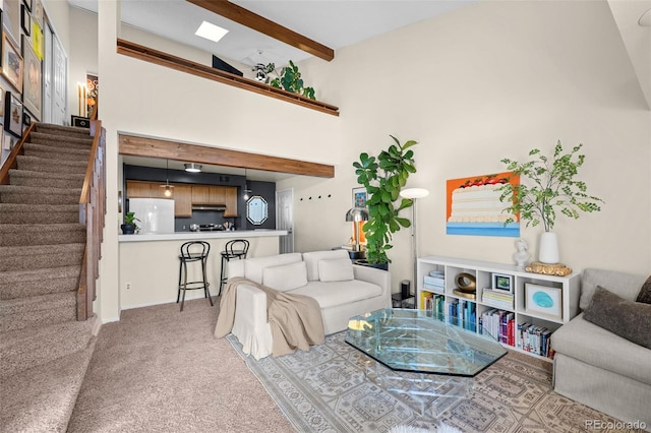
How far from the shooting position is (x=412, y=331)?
2537 millimetres

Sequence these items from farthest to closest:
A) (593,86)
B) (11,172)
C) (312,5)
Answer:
(312,5)
(11,172)
(593,86)

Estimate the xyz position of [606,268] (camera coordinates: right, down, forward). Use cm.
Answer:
(262, 49, 277)

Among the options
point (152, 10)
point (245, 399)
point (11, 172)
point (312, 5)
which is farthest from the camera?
point (152, 10)

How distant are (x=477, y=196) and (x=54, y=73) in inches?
289

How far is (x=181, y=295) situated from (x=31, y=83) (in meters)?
3.69

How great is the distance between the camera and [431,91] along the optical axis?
4.20 meters

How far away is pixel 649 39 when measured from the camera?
67.1 inches

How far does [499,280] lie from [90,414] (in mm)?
3618

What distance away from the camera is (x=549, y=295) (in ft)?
8.89

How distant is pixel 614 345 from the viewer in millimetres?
1961

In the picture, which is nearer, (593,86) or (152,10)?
(593,86)

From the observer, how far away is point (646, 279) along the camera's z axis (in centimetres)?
244

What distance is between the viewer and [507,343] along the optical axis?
3021mm

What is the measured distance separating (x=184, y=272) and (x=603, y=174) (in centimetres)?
526

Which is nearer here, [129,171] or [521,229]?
[521,229]

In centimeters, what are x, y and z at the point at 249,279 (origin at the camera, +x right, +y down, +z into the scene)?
(-87, 72, 342)

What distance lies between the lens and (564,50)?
3008mm

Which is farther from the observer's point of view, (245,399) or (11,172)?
(11,172)

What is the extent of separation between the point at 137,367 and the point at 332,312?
183cm

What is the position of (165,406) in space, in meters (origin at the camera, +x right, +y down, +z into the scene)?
(-1.10, 1.31, 2.04)

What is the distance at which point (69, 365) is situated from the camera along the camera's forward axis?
79.4 inches

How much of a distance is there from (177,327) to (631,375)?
13.2ft
